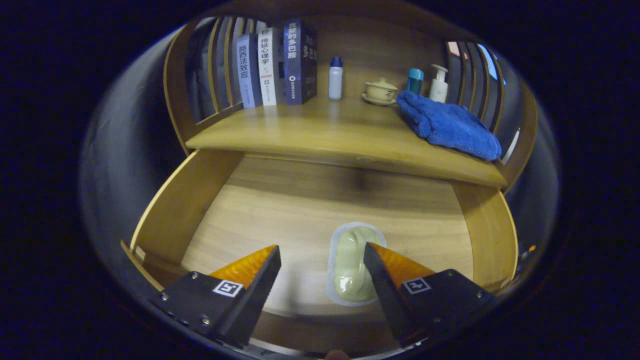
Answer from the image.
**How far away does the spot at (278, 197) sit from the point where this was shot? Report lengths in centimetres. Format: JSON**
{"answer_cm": 28.4}

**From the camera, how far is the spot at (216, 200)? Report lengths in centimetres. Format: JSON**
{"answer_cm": 26.8}

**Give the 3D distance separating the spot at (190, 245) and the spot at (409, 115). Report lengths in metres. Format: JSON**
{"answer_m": 0.447}

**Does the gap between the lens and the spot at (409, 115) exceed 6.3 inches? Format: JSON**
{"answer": true}

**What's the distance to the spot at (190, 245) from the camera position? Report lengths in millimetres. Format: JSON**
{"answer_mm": 191}

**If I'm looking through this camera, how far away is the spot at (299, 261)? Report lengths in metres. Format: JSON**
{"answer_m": 0.200}

